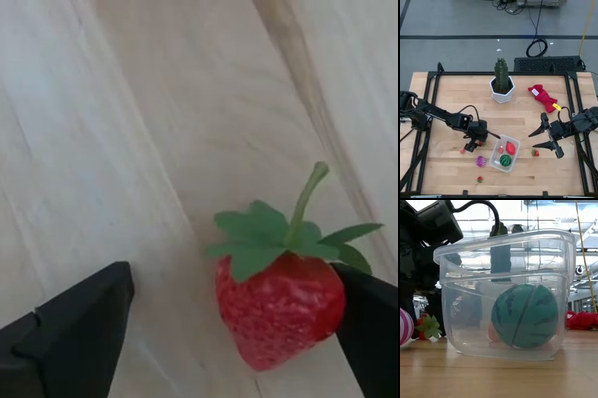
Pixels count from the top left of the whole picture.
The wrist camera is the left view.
1. What is the current distance between the fingertips and the strawberry at <281, 295>?
2.5 centimetres
